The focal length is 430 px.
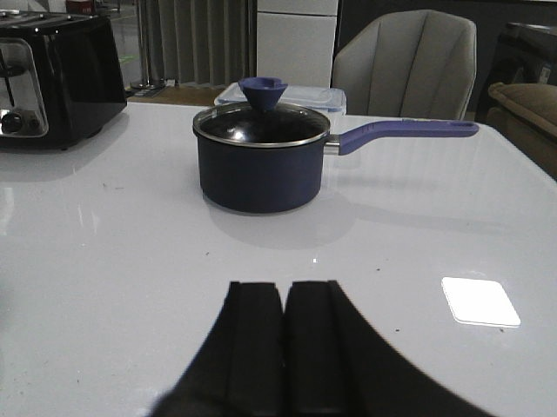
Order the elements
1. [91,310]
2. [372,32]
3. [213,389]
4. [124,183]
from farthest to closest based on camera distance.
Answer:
[372,32], [124,183], [91,310], [213,389]

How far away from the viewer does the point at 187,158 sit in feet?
2.17

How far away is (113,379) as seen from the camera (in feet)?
1.00

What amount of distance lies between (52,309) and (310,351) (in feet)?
1.12

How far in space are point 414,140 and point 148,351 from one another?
23.79 inches

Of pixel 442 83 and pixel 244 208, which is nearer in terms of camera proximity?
pixel 244 208

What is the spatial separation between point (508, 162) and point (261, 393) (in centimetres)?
72.7

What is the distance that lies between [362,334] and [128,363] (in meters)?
0.27

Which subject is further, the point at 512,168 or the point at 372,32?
the point at 372,32

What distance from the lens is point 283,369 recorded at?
0.08m

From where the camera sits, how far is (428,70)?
1470 mm

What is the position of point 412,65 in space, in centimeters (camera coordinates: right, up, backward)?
(48.5, 47.3, -153.4)

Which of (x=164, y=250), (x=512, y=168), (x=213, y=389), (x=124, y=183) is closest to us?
(x=213, y=389)

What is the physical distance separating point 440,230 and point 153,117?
22.60 inches

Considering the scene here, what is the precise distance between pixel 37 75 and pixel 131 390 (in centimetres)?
47.9

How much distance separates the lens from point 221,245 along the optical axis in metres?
0.45

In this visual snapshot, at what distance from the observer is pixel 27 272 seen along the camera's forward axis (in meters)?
0.41

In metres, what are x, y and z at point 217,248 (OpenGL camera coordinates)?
(-0.061, -0.053, -0.449)

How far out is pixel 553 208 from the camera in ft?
1.83

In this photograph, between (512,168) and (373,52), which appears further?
(373,52)

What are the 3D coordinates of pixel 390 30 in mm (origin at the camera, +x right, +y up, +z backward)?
(406, 595, -1529)

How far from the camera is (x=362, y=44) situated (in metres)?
1.53

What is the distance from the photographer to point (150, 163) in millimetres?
637
